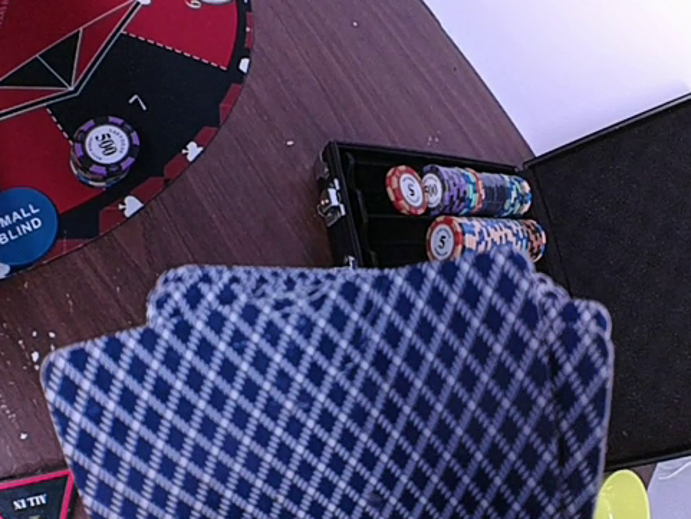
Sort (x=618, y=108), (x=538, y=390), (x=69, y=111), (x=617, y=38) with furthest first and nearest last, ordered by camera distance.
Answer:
1. (x=618, y=108)
2. (x=617, y=38)
3. (x=69, y=111)
4. (x=538, y=390)

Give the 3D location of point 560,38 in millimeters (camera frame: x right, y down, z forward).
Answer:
(231, -240, 455)

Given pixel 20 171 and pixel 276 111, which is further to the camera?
pixel 276 111

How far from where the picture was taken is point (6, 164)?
0.245 meters

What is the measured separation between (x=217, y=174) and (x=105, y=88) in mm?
102

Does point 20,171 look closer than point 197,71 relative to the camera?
Yes

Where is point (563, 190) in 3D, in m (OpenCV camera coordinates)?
(0.201, -0.065, 0.417)

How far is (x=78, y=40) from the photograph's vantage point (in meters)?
0.294

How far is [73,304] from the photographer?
0.809 ft

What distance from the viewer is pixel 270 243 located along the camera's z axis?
32.2 centimetres

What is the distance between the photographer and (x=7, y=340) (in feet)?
0.723

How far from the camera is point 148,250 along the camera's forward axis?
0.279m

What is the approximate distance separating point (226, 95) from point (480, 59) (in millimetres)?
327

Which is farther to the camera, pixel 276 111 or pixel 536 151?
pixel 536 151

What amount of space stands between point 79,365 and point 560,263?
43.0 centimetres

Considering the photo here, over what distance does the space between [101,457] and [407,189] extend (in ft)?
1.095

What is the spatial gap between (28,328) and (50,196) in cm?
8.0

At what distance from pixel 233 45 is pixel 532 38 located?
325mm

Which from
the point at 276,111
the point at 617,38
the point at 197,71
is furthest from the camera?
the point at 617,38

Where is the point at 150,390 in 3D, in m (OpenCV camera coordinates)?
(-0.022, 0.015, 0.051)

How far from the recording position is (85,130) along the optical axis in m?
0.254

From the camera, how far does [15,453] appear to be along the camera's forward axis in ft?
0.664

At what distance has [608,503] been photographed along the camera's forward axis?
0.364 m
